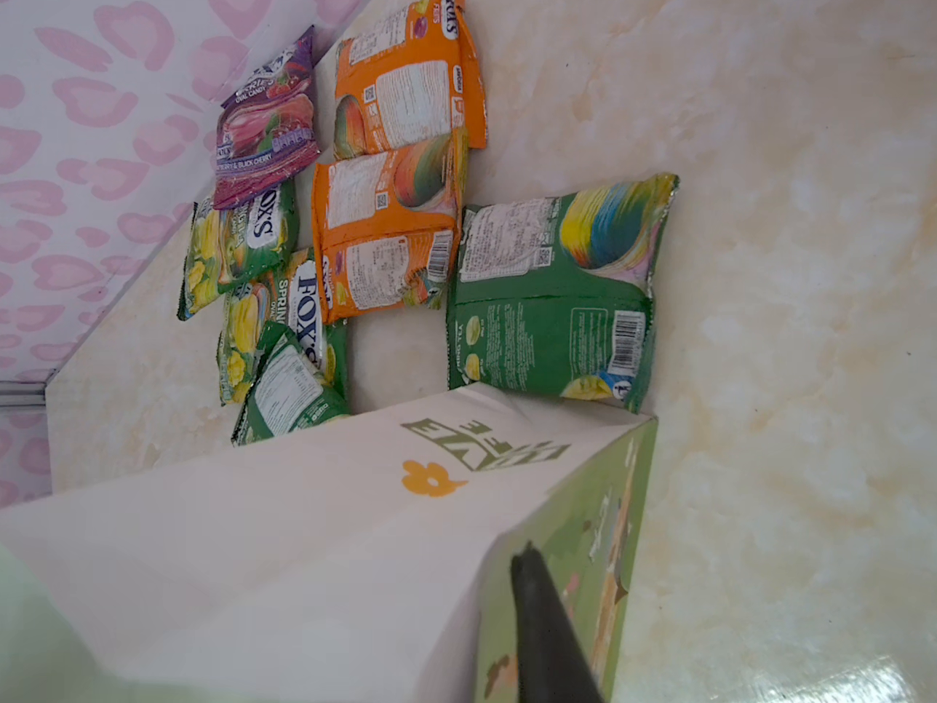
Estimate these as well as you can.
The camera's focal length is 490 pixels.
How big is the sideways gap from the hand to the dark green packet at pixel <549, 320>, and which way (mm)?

Seen from the wrist camera, the dark green packet at pixel <549, 320> is offset from the fingertips by 38 millimetres right.

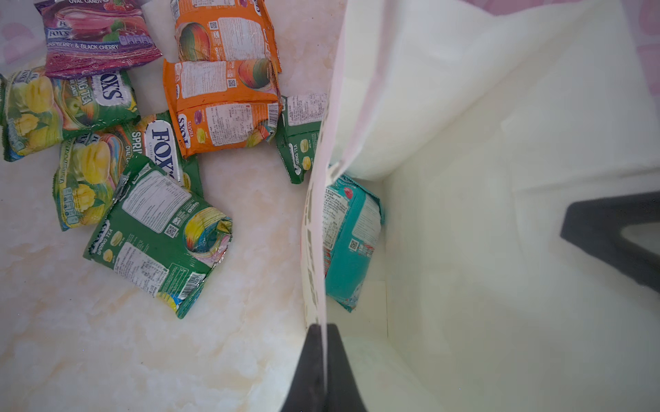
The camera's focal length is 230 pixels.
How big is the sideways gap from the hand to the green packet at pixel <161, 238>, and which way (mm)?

Seen from the wrist camera, the green packet at pixel <161, 238> is offset from the fingertips by 190 millimetres left.

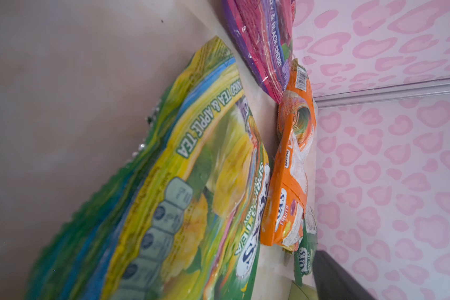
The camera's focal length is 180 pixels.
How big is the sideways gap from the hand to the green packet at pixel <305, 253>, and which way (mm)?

Seen from the wrist camera, the green packet at pixel <305, 253> is offset from the fingertips by 109 millimetres right.

